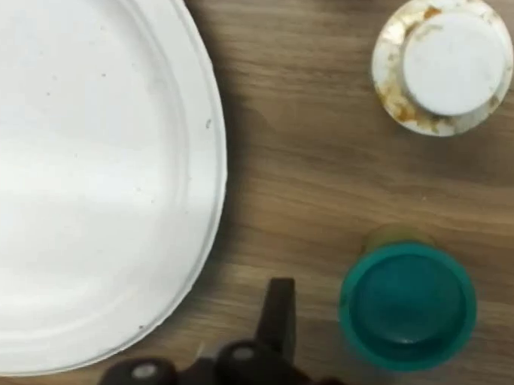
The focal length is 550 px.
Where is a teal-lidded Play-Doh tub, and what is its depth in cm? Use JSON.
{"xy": [409, 306], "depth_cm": 20.5}
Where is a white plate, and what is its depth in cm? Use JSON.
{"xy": [45, 174], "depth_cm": 25.1}
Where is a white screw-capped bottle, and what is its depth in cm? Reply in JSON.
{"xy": [454, 62], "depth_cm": 14.1}
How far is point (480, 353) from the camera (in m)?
0.27
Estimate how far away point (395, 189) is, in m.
0.25
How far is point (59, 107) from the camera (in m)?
0.24
